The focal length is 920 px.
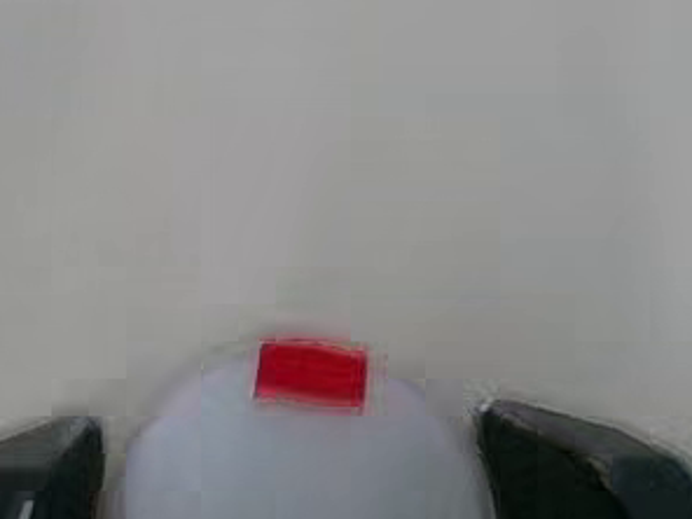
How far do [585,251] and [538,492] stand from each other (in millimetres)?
46

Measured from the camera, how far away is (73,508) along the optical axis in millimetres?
85

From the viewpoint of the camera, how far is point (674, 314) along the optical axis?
0.124 metres

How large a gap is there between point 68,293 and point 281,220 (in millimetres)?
30

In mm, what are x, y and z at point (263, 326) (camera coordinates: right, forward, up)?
(-10, 112, -8)

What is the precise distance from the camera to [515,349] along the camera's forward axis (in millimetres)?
115

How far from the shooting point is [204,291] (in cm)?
11.5

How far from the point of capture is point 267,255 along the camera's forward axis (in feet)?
0.396

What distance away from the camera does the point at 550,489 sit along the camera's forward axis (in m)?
0.090

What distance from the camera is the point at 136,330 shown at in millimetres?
109

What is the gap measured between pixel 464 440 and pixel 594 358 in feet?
0.079

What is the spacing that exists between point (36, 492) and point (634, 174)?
0.101 metres

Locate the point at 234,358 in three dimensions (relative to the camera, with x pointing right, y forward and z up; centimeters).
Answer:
(-1.2, 10.2, -1.1)

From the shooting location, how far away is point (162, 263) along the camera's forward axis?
4.64 inches

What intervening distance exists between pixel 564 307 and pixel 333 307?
0.097 feet

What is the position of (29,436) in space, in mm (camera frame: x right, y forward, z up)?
(-33, 92, -18)

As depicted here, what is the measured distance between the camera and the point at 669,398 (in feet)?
0.372

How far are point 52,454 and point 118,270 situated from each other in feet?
0.126
